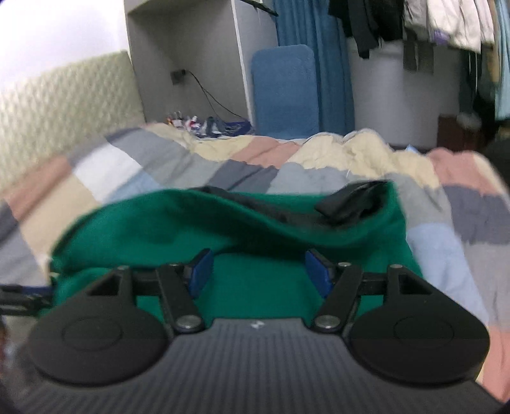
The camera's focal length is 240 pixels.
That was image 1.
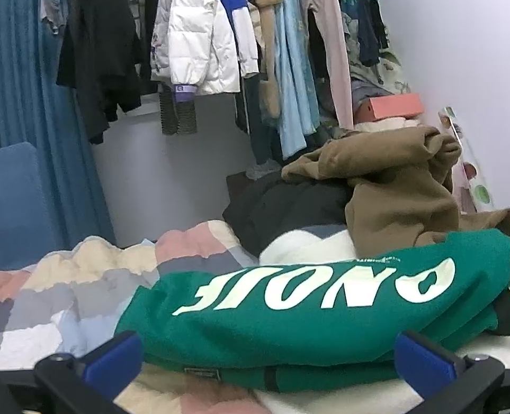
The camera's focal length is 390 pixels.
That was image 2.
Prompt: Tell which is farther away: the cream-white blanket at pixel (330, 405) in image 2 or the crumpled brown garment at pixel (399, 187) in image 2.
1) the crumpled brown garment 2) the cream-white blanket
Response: 1)

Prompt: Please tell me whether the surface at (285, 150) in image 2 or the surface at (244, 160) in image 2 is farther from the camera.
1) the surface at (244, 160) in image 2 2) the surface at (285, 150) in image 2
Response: 1)

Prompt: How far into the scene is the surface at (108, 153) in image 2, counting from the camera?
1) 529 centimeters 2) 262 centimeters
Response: 2)

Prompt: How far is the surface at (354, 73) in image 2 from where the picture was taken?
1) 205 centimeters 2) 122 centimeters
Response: 1)

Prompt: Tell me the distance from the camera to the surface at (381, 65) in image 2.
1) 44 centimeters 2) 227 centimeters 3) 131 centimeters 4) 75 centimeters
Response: 2)

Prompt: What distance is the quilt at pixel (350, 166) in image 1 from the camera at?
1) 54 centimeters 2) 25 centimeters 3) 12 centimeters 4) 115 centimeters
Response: 1)

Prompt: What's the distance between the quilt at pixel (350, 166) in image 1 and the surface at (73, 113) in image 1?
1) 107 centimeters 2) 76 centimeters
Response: 1)

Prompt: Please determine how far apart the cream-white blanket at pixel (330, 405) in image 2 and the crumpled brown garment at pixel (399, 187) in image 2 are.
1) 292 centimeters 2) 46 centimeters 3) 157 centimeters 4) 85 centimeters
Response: 2)

